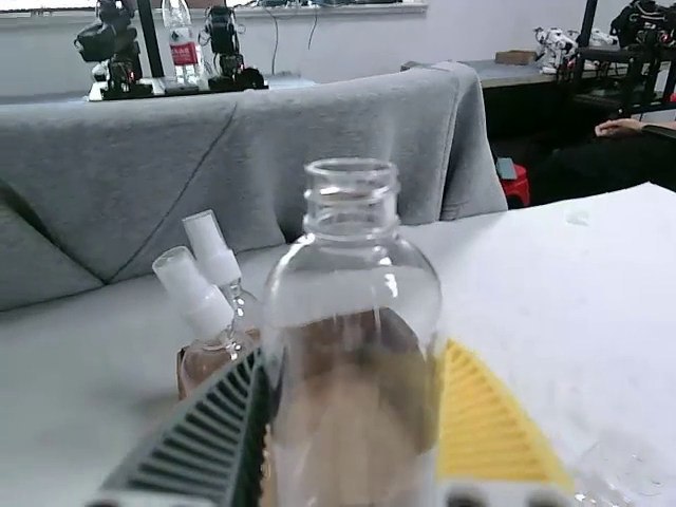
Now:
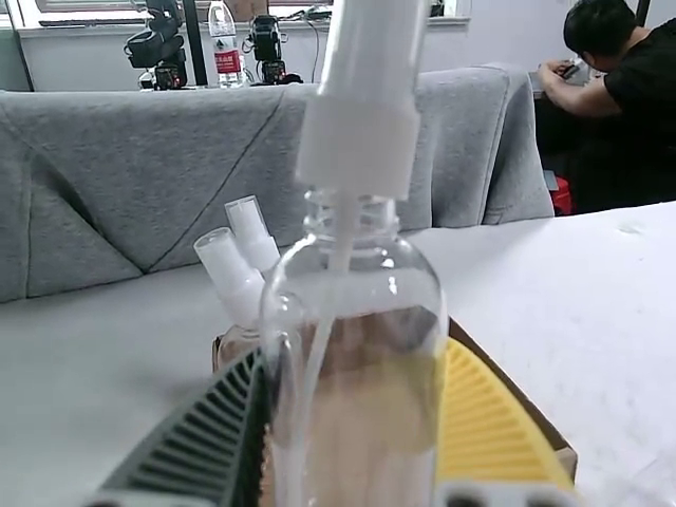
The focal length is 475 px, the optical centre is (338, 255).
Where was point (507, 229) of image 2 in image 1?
[464, 224]
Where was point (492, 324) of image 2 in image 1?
[449, 320]
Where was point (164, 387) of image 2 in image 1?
[131, 399]
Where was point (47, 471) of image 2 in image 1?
[18, 490]
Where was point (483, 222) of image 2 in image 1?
[440, 218]
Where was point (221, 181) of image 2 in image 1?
[179, 189]
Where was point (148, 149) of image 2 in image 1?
[103, 161]
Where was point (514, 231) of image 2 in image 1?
[470, 226]
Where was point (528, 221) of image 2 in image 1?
[484, 215]
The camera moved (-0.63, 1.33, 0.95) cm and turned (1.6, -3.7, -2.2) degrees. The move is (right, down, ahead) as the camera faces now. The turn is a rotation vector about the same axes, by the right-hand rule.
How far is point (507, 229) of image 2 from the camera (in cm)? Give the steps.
In image 1: (464, 224)
Lens distortion: small
Corrected for the turn = (464, 224) rotated by (-1.6, 3.7, 2.2) degrees = (498, 242)
Disparity in y = 242 − 229 = 13 px
Pixels from centre = 242 − 255 = -13 px
Depth = (focal length × move down − pixels from centre × move ahead) ÷ disparity = (475 × 1.33 − (-13) × 0.95) ÷ 13 = (631.75 − (-12.35)) ÷ 13 = 644.1 ÷ 13 = 49.5 cm
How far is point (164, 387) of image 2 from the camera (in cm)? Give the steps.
In image 1: (131, 399)
Lens distortion: small
Corrected for the turn = (131, 399) rotated by (-1.6, 3.7, 2.2) degrees = (159, 402)
Disparity in y = 402 − 387 = 15 px
Pixels from centre = 402 − 255 = 147 px
Depth = (focal length × move down − pixels from centre × move ahead) ÷ disparity = (475 × 1.33 − 147 × 0.95) ÷ 15 = (631.75 − 139.65) ÷ 15 = 492.1 ÷ 15 = 32.8 cm
